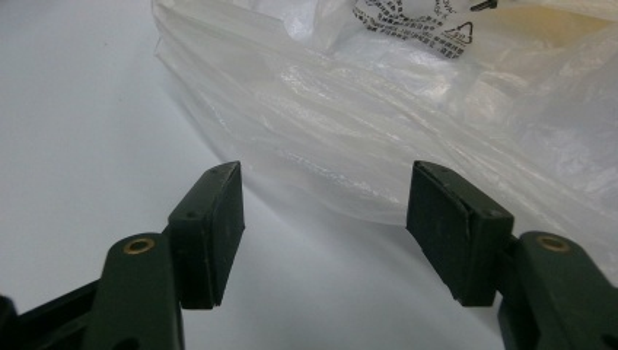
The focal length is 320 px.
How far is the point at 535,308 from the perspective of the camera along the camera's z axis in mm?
59

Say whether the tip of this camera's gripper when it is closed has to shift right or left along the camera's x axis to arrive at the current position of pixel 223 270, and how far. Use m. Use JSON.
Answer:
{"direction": "left", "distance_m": 0.031}

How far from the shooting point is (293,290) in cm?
14.6

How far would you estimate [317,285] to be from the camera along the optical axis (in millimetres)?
145

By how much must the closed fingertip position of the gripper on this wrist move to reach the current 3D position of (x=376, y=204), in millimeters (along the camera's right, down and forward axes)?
(24, 6, 38)

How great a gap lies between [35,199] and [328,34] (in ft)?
0.696

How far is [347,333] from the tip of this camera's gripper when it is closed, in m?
0.063

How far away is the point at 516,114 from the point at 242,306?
0.160 metres

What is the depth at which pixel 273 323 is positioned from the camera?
5.60 inches

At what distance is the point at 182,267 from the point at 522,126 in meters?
0.159

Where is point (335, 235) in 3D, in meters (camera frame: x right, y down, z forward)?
(0.014, 0.029, 0.152)

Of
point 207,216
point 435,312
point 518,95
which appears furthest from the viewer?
point 518,95

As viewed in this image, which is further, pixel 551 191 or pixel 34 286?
pixel 34 286

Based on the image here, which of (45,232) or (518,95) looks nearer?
(518,95)

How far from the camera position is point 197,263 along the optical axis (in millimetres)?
72

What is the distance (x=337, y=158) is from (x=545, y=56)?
11.6 centimetres

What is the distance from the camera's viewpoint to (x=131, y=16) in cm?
25.4

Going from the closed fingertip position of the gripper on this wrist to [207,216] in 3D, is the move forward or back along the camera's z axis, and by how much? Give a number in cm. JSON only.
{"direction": "back", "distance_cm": 4.0}

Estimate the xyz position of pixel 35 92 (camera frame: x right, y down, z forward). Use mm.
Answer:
(-209, -64, 241)

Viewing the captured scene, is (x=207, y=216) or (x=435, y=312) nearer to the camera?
(x=207, y=216)

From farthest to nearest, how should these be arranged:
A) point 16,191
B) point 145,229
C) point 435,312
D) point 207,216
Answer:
point 16,191
point 145,229
point 435,312
point 207,216

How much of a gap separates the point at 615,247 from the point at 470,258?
3.79 inches

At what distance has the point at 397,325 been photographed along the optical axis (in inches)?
5.17

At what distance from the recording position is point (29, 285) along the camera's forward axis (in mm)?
176

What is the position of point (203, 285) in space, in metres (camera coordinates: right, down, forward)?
(-0.024, 0.026, 0.074)

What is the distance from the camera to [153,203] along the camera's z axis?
180 millimetres
